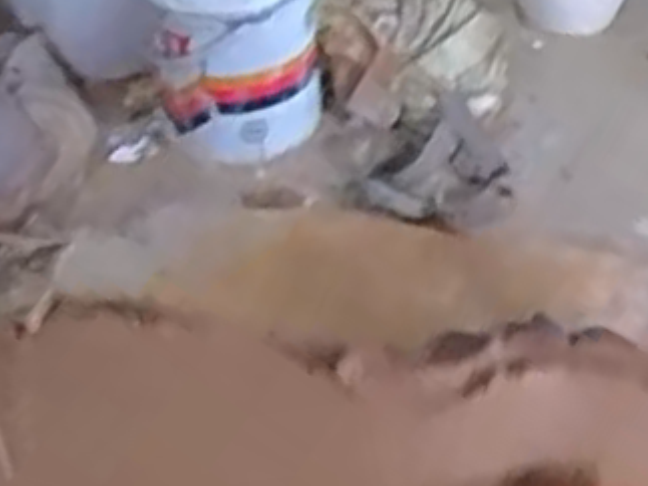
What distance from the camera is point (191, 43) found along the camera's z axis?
129.1 cm

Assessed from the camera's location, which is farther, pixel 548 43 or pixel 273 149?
pixel 548 43

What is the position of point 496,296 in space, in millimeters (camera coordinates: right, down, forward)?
(161, 50, 1226)

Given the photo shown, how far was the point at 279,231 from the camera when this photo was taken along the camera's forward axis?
1334 mm

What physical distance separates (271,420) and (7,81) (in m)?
1.204

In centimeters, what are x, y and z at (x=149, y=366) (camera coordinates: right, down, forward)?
(-3.6, 2.5, 27.8)

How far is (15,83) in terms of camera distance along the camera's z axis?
1424mm

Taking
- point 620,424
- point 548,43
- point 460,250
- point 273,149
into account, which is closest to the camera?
point 620,424

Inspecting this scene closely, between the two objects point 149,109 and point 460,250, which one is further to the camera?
point 149,109

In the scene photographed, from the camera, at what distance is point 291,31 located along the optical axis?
132.6 centimetres

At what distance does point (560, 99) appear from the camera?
147.8 cm

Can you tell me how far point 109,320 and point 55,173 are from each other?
1.112 m

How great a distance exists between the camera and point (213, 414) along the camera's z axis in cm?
27.9

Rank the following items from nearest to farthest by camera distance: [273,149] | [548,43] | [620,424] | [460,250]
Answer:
[620,424]
[460,250]
[273,149]
[548,43]

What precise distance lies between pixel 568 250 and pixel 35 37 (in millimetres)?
630

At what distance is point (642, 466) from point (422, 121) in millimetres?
1154

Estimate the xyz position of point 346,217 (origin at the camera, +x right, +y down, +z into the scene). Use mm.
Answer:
(22, -25, 1297)

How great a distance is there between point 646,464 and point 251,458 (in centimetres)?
8.3

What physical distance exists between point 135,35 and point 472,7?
15.21 inches

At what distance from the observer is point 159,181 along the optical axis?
1.343 meters

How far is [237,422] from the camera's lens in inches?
10.99

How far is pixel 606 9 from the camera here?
5.046ft

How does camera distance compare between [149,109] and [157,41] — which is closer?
[157,41]
